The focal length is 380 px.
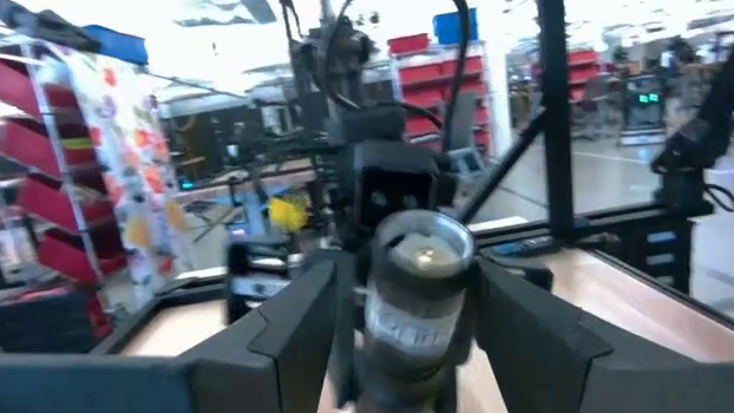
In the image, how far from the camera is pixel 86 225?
2242mm

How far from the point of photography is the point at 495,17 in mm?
3531

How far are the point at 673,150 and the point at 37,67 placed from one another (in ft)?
9.116

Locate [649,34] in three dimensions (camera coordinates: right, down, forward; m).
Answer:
(2.925, -1.777, 3.916)

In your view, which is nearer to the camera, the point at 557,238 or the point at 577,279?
the point at 577,279

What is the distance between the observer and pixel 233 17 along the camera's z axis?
399.1 centimetres

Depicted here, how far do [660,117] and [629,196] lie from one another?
182.4cm

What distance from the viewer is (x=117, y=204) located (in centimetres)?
235.5

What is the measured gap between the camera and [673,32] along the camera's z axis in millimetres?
3848

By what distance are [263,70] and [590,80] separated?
3.549m

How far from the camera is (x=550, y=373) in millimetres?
68

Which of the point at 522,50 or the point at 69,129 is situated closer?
the point at 69,129

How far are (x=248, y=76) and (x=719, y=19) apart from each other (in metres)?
4.702

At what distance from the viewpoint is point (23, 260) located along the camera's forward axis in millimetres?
2506

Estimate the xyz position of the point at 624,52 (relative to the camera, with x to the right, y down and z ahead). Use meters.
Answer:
(2.735, -1.633, 4.015)

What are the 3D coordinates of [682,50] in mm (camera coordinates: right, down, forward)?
(3215, -1592, 3852)

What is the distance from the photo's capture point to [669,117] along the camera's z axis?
3.985 metres

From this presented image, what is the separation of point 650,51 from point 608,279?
182.94 inches

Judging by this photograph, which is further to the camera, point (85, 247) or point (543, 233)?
point (85, 247)

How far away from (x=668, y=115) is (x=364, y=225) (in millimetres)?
5025

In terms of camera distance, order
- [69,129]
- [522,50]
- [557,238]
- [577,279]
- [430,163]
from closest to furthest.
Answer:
[430,163] → [577,279] → [557,238] → [69,129] → [522,50]

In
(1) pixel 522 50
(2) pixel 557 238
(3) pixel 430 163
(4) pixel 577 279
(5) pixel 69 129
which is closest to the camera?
(3) pixel 430 163

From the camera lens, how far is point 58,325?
200.4cm
